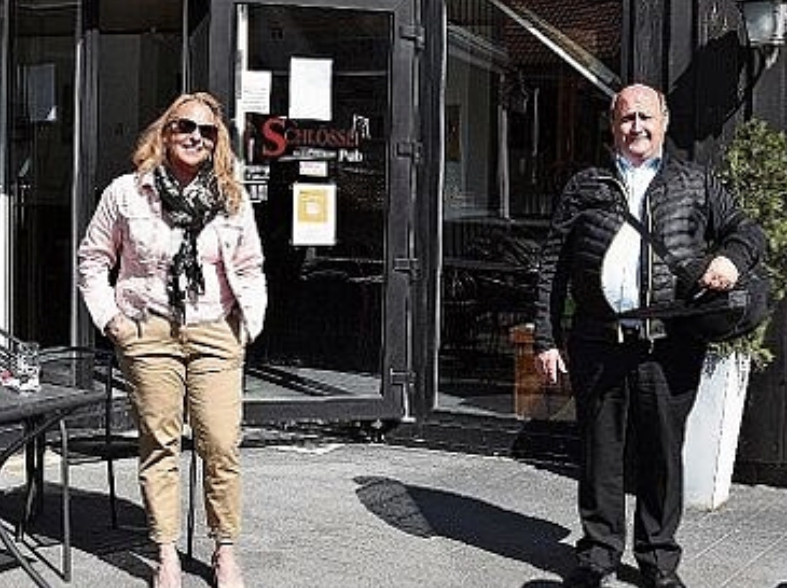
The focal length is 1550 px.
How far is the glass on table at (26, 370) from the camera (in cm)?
509.0
